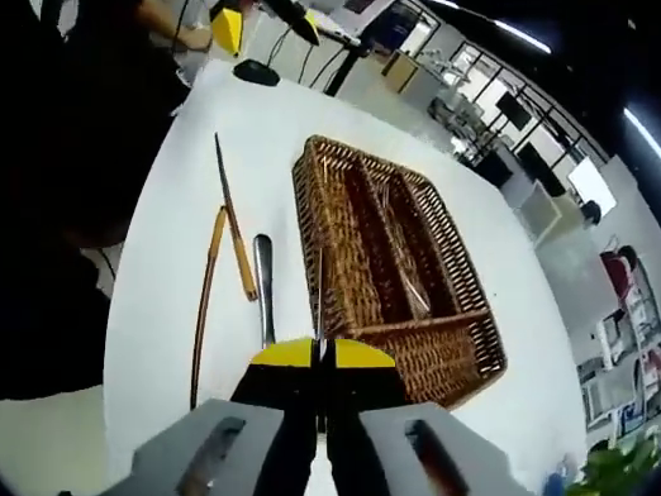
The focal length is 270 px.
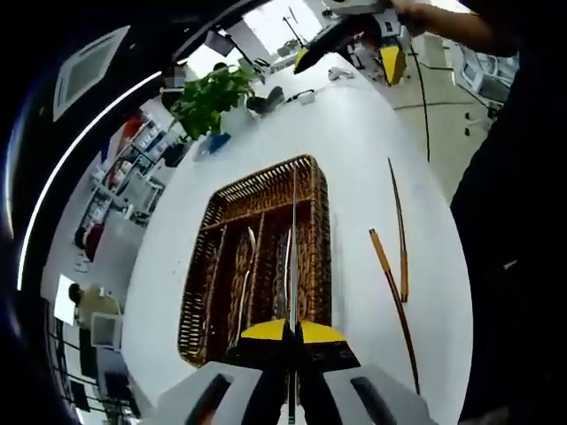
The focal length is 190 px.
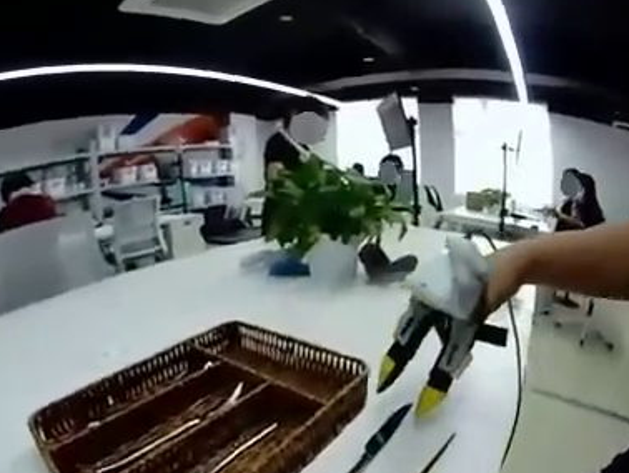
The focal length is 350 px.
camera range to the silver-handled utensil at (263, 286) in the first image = 24.6 centimeters.
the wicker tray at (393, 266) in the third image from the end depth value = 29.1 centimeters.
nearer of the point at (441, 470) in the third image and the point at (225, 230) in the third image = The point at (441, 470) in the third image.
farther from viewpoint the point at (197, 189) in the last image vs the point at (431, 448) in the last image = The point at (197, 189) in the last image.
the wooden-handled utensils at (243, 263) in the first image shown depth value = 24.3 centimeters.
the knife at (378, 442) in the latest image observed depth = 33.1 centimeters.
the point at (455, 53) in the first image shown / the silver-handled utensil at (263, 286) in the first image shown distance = 595.1 centimeters.
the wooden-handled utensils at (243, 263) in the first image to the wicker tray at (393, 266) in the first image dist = 15.8 centimeters.
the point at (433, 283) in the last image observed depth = 32.2 centimeters.
